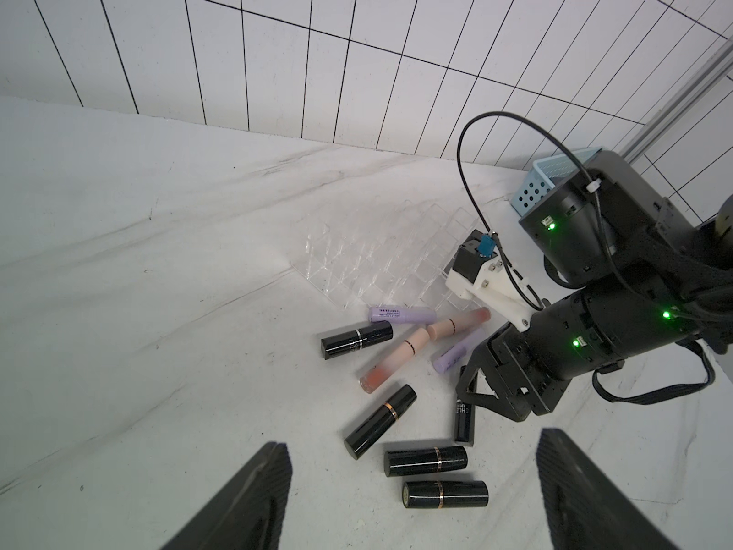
depth to point column 376, row 176: 487 millimetres.
nearest pick (point column 89, row 478, point column 380, row 136): Point column 89, row 478.
point column 183, row 314 distance from lens: 310 millimetres.
point column 376, row 176 distance from point column 390, row 521: 410 millimetres.
Euclidean distance point column 183, row 314 to point column 638, row 117: 867 millimetres.
point column 390, row 521 range from camera: 263 millimetres.
